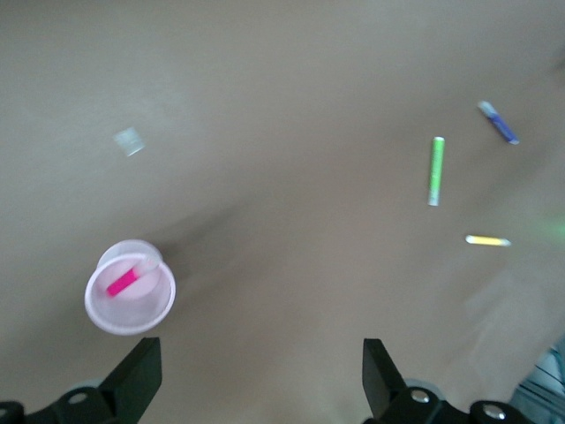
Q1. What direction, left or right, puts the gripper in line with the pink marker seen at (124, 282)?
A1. Left for the pink marker seen at (124, 282).

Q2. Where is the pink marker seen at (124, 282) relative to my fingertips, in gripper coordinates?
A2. Move 0.187 meters to the left, 0.041 meters down and 0.248 meters forward.

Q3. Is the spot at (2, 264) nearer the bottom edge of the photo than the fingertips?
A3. No.

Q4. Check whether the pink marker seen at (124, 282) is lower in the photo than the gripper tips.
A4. No.

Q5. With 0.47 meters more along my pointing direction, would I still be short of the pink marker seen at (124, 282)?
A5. No

